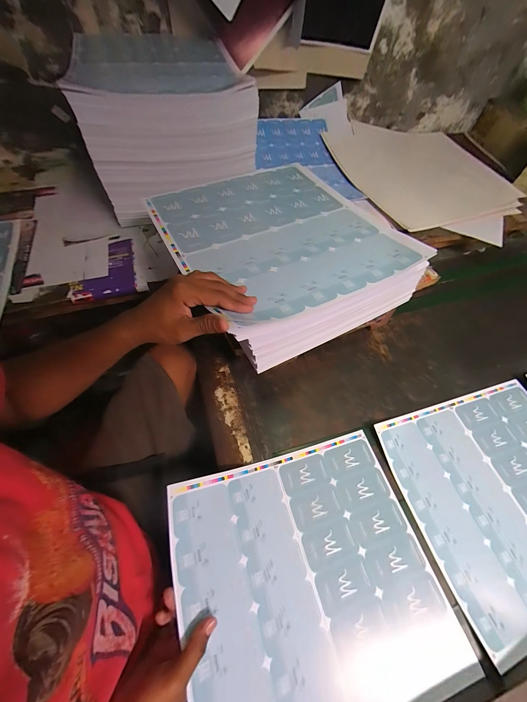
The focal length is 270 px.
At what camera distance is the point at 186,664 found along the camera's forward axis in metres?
0.302

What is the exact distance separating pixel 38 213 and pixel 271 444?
91.9cm

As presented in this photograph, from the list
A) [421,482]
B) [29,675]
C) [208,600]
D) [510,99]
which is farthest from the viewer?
[510,99]

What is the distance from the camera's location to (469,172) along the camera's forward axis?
1.121 m

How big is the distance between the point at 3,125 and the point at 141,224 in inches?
24.54

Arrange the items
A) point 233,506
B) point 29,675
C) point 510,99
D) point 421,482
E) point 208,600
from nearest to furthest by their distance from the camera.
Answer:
point 29,675 → point 208,600 → point 233,506 → point 421,482 → point 510,99

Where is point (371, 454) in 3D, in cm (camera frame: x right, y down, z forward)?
(21.4, 20.5, 53.1)

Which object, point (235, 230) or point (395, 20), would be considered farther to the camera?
point (395, 20)

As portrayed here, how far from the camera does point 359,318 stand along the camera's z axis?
0.509m

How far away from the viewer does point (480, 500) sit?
1.617 ft

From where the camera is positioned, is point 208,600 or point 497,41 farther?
point 497,41

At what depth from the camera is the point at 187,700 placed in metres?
0.299

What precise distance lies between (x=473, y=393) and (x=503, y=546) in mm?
287

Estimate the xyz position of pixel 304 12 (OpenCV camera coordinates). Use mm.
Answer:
(103, -853, 675)

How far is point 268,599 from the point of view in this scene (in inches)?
15.15

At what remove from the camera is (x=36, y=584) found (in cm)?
23.4

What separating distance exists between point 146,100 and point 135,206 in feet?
0.755

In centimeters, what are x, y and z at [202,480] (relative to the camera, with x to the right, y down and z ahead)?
(-9.9, 20.9, 43.4)

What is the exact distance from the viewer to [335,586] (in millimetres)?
419

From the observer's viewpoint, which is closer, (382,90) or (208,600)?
(208,600)

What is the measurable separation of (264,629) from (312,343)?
420 millimetres

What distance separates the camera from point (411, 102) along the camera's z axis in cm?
99.3

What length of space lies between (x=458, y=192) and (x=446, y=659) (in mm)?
1468
